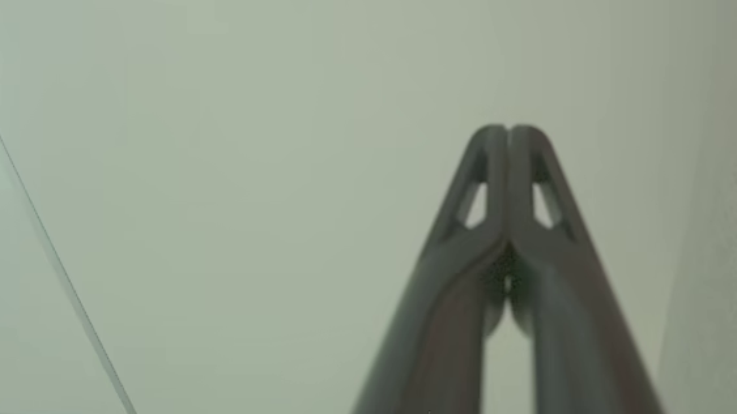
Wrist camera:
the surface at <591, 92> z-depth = 79.2 cm
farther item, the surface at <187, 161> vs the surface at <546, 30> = The surface at <187, 161>
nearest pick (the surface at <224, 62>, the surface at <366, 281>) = The surface at <224, 62>
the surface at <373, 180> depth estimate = 97.0 cm
